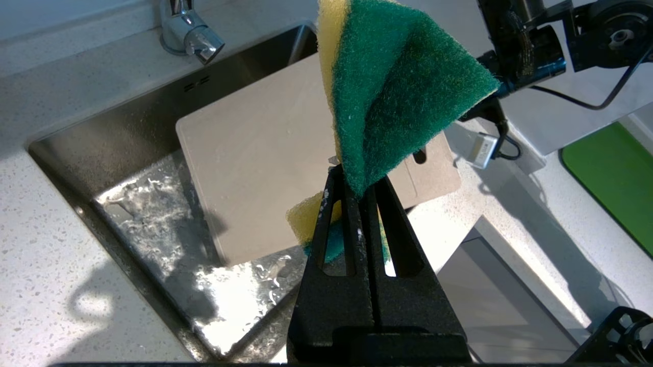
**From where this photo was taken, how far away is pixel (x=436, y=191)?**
46.2 centimeters.

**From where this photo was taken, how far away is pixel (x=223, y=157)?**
49.4 centimeters.

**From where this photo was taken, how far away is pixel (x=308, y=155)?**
50.0 centimeters.

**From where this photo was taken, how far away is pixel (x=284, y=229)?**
49.7 centimeters.

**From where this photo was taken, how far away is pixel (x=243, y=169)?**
49.5 centimeters.

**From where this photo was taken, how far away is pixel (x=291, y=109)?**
49.8 centimeters.

